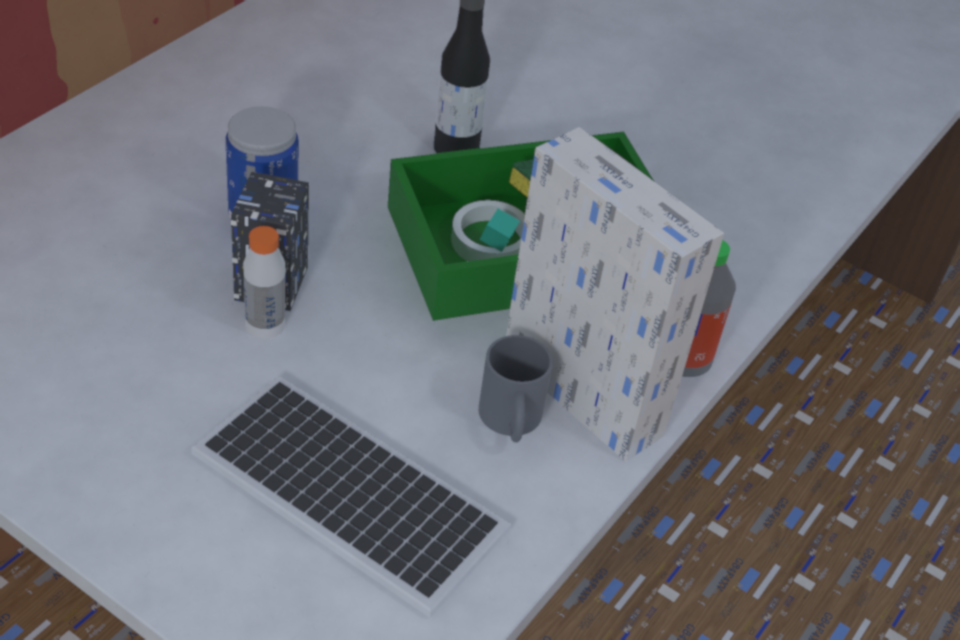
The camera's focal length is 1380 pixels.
extra depth of the spot at pixel (x=203, y=67) over the spot at pixel (x=495, y=538) ... 1.7 ft
Euclidean the box at pixel (x=610, y=288)–the mug at pixel (x=514, y=398) ... 0.5 ft
camera-nearest of the spot at pixel (x=429, y=596) and the spot at pixel (x=445, y=259) ... the spot at pixel (x=429, y=596)
